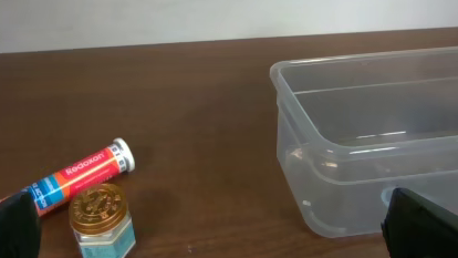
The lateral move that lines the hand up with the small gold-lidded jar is 3 in left.
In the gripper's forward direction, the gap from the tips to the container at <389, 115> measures 10 in.
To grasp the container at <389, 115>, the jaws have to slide right.
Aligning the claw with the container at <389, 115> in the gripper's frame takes 7 in right and 5 in down.
